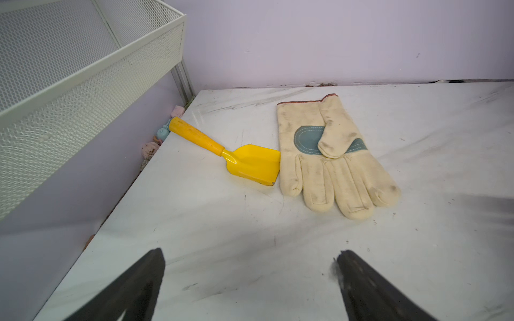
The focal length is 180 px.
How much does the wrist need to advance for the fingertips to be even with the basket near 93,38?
The basket near 93,38: 24.4 cm.
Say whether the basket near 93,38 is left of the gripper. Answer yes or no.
Yes
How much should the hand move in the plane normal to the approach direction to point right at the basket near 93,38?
It's 23.0 cm left and 11.5 cm up.
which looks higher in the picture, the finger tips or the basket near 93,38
In the picture, the basket near 93,38 appears higher than the finger tips.
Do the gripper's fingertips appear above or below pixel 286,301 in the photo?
The gripper's fingertips appear above pixel 286,301 in the photo.
